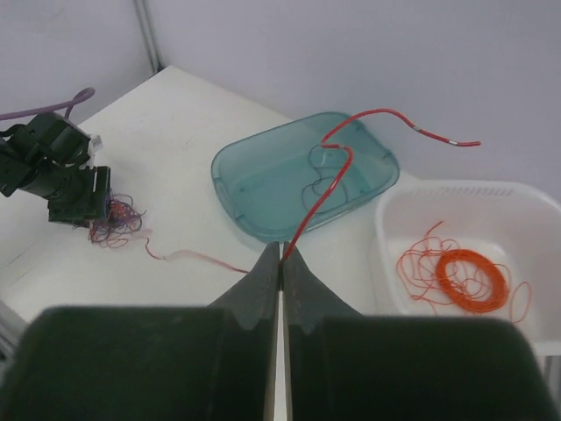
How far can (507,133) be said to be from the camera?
24.82 inches

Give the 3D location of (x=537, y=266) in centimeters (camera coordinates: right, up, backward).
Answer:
(47.6, -9.5, -62.8)

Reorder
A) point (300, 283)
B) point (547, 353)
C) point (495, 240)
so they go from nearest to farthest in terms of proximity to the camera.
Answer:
point (300, 283), point (547, 353), point (495, 240)

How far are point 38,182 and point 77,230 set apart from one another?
0.661 ft

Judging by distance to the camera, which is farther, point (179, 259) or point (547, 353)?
point (179, 259)

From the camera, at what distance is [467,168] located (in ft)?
2.38

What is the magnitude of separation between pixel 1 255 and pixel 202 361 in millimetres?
795

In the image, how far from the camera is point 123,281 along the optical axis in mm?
616

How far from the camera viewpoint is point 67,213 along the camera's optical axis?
0.57m

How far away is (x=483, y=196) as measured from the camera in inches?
24.72

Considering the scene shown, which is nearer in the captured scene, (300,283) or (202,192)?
(300,283)

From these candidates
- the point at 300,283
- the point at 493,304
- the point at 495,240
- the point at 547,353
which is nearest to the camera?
the point at 300,283

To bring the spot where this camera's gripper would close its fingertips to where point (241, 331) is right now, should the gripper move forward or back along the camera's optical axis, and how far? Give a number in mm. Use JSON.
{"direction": "back", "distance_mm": 108}

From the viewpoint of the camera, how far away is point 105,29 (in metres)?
0.85

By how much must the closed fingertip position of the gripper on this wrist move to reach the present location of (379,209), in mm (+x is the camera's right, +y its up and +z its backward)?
(162, 27, -414)

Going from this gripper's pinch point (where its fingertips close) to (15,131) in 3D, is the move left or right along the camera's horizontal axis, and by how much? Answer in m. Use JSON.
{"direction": "left", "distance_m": 0.374}

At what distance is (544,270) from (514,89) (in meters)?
0.33

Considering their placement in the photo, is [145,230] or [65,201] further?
[145,230]

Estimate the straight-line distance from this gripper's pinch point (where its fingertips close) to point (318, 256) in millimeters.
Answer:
531

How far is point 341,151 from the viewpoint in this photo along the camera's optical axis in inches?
33.00

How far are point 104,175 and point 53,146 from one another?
5.02 inches

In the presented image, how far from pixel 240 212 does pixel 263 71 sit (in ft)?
1.37

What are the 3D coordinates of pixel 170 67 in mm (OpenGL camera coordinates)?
(-330, 436, -1009)

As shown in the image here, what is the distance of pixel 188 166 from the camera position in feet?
2.58

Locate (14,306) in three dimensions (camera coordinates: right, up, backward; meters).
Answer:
(-0.457, -0.157, -0.580)

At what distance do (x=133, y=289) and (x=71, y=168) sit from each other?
230 millimetres

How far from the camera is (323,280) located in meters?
0.64
